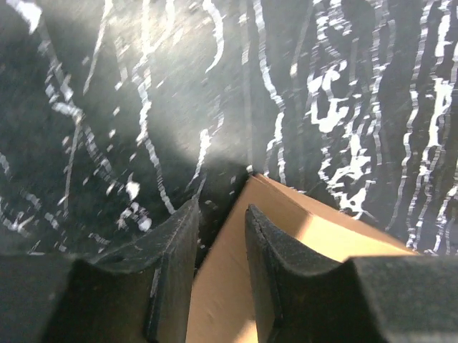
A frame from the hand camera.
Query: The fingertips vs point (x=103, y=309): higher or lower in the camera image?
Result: Higher
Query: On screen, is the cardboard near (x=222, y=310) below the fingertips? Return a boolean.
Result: True
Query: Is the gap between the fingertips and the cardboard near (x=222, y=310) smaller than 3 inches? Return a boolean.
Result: True
